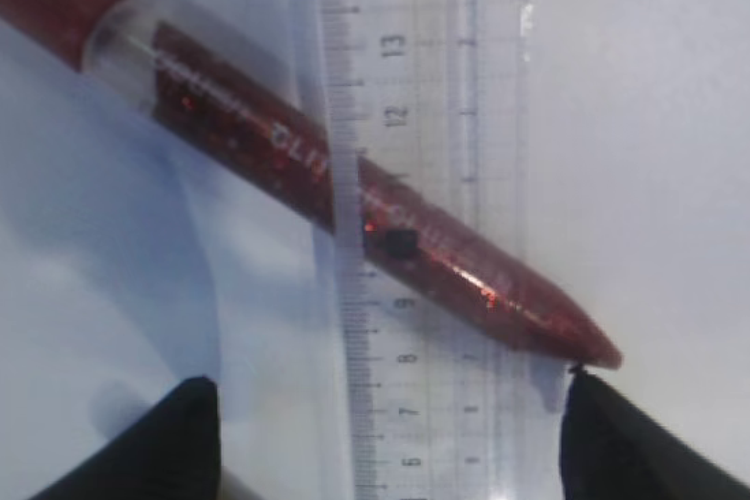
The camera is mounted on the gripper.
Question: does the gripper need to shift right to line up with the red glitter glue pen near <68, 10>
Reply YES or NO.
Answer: NO

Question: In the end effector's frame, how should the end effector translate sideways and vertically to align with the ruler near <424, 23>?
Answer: right by 0.5cm / up by 6.8cm

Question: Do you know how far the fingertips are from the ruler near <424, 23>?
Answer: 6.8cm

